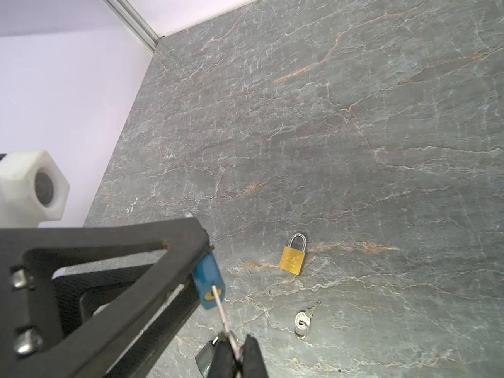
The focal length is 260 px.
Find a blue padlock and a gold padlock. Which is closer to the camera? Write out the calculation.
Blue padlock: pixel (206, 275), depth ≈ 10.5 cm
Gold padlock: pixel (291, 263), depth ≈ 28.7 cm
Comparison: 10.5 < 28.7
Closer to the camera: blue padlock
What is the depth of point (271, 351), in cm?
27.8
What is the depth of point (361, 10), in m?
0.36
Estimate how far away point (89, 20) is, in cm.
60.6
